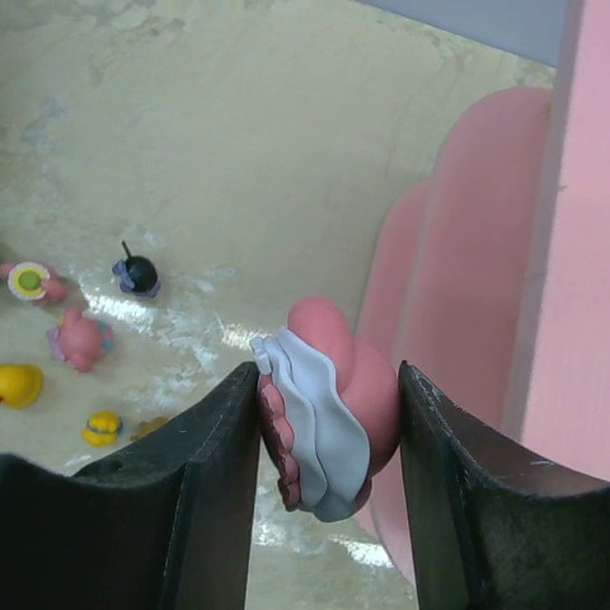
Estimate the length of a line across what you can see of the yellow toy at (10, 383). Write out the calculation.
Physical span: about 3.7 cm
Endpoints: (8, 406), (12, 363)
Span in pixels = sqrt((12 - 8)^2 + (406 - 363)^2) = 43 px
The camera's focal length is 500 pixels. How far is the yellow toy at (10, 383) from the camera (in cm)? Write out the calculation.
Distance = focal length * physical span / span in pixels = 500 * 3.7 / 43 = 43.0 cm
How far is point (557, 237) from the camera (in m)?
0.188
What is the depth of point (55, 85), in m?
0.523
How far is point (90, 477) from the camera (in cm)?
6.7
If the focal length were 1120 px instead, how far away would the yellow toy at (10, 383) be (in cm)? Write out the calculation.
Distance = focal length * physical span / span in pixels = 1120 * 3.7 / 43 = 96.4 cm
